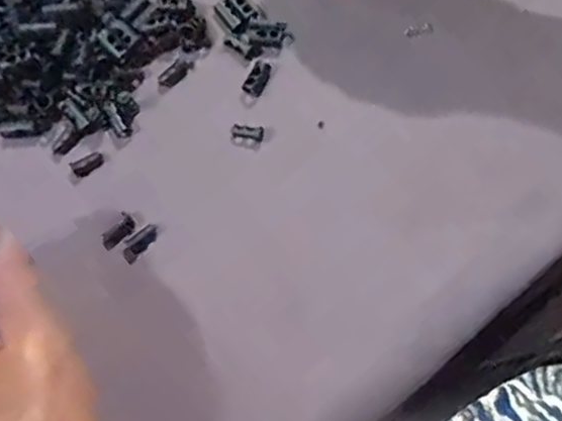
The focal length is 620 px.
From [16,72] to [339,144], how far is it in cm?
17.2

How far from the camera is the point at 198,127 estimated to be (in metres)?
0.337

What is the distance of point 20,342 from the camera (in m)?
0.250

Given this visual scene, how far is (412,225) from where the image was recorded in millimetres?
310

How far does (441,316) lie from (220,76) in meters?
0.173

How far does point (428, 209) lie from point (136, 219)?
14.9 cm

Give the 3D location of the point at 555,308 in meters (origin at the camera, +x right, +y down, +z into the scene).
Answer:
(0.175, 0.062, 0.389)

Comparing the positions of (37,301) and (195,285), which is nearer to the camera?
(37,301)

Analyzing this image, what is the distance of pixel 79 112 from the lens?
13.21 inches

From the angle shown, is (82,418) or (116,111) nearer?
(82,418)

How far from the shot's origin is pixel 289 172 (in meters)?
0.325

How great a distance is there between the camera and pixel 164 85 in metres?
0.343

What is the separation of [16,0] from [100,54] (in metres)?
0.055

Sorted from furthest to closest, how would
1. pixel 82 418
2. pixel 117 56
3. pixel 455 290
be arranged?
1. pixel 117 56
2. pixel 455 290
3. pixel 82 418

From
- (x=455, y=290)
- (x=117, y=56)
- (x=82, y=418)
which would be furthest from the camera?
(x=117, y=56)

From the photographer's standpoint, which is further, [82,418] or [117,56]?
[117,56]

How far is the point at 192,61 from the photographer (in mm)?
345

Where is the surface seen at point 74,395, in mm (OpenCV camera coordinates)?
(-82, 73, 251)

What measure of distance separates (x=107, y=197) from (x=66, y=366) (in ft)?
0.343

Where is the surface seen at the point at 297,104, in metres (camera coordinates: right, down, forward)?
(0.009, -0.057, 0.330)

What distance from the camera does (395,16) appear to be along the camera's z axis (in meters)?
0.347

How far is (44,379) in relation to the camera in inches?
9.64

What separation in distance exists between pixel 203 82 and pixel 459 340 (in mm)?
192
